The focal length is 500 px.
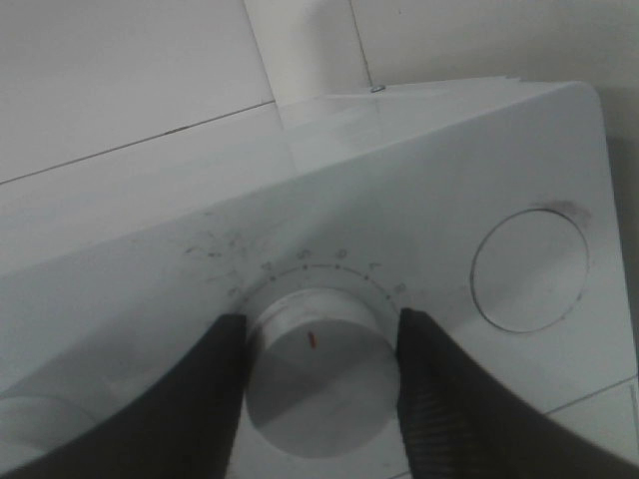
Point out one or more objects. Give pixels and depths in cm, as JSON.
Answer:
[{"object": "flat round button", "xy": [528, 271], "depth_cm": 13.5}]

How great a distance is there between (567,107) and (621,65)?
3.0cm

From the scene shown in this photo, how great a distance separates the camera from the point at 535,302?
0.138 meters

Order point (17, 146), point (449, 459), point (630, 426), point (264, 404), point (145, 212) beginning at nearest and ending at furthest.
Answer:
point (449, 459) → point (264, 404) → point (145, 212) → point (630, 426) → point (17, 146)

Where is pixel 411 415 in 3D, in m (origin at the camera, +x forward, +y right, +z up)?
(0.104, 0.019, -0.041)

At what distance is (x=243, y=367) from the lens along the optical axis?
0.111 m

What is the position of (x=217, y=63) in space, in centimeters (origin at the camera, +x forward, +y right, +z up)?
(84.1, -17.2, 26.4)

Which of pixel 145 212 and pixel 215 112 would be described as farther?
pixel 215 112

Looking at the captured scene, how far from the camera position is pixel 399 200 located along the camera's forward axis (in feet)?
0.408

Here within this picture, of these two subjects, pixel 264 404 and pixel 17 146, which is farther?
pixel 17 146

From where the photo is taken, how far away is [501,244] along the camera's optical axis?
0.132m

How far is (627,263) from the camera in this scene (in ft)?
0.527

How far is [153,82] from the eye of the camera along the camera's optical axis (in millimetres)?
809

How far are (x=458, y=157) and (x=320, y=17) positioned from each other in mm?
358

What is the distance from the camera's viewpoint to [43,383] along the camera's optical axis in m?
0.118

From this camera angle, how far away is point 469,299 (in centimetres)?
13.4

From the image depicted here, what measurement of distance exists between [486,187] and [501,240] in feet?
0.050
